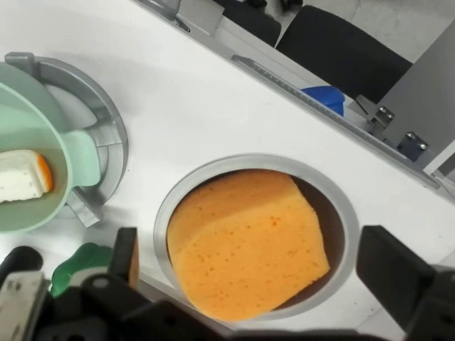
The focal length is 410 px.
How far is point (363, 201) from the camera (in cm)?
30.4
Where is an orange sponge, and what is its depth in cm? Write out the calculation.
Pixel: (245, 236)
Opposite edges: (175, 271), (316, 216)
Span in pixels = √((316 - 175)² + (271 - 216)²) = 151 px
Physical span ≈ 11.5 cm
Depth = focal length × physical span / span in pixels = 410 × 11.5 / 151 = 31.2 cm
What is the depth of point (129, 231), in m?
0.150
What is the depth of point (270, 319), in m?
0.363
